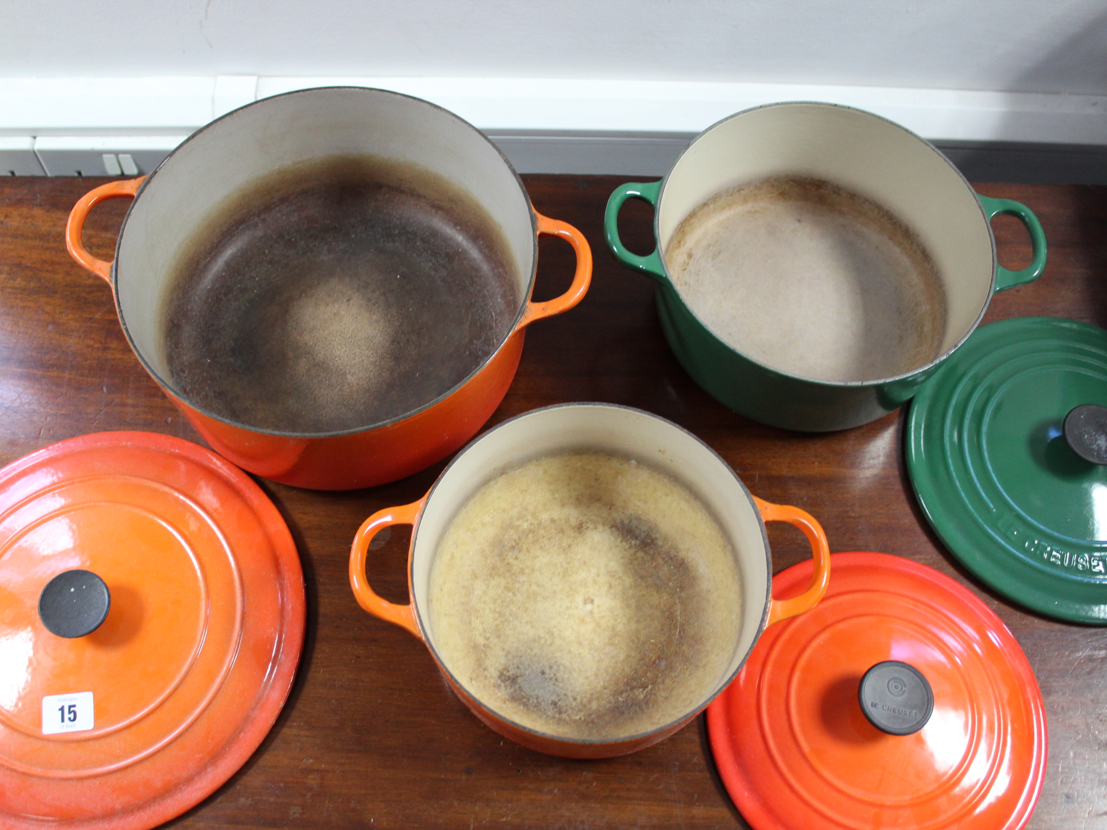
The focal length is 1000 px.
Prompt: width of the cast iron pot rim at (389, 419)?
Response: 26.3 cm

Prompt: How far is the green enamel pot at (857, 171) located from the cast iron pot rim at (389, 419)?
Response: 44.1 cm

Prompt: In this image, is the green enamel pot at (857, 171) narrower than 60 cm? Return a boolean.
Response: true

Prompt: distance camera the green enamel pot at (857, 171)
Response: 80.8 cm

